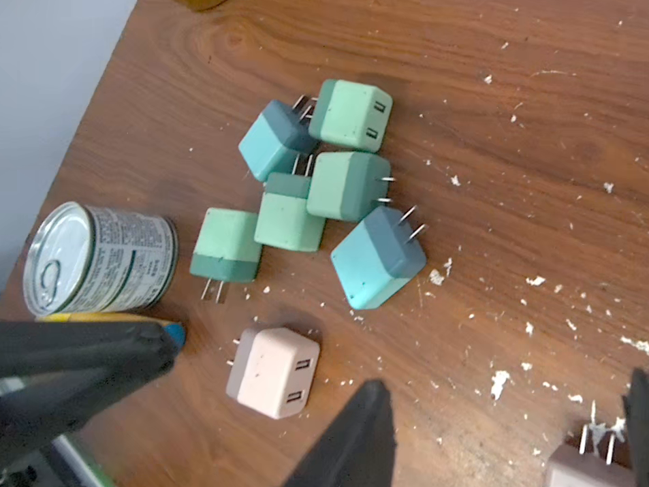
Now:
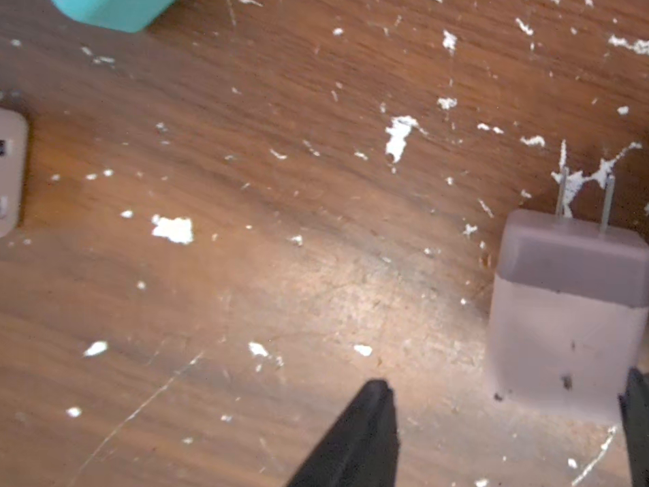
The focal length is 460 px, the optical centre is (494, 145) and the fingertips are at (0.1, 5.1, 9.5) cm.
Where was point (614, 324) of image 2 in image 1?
out of view
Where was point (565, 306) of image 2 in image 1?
out of view
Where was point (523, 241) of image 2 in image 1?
[557, 472]
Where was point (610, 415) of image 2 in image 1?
out of view
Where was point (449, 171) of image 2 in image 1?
[525, 410]
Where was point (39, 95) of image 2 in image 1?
[326, 332]
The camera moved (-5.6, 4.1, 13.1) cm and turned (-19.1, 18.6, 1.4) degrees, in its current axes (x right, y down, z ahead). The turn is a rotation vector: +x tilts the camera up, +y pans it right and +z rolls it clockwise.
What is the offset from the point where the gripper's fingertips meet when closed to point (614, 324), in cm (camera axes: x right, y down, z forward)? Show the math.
In image 1: out of view, so can't triangulate
Depth ≈ 12.6 cm
Right of the camera ≈ 3.3 cm
Down from the camera ≈ 4.6 cm
Offset = (right, down, depth) - fingertips = (3.3, 4.6, 12.6) - (0.1, 5.1, 9.5) = (3.2, -0.5, 3.1) cm
If I closed now, would that point be between the fingertips? no
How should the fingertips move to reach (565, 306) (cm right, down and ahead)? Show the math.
In image 1: out of view, so can't triangulate
Depth ≈ 12.8 cm
Right of the camera ≈ 2.0 cm
Down from the camera ≈ 4.2 cm
Offset = (right, down, depth) - fingertips = (2.0, 4.2, 12.8) - (0.1, 5.1, 9.5) = (1.9, -0.9, 3.3) cm
If I closed now, would that point be between the fingertips? no
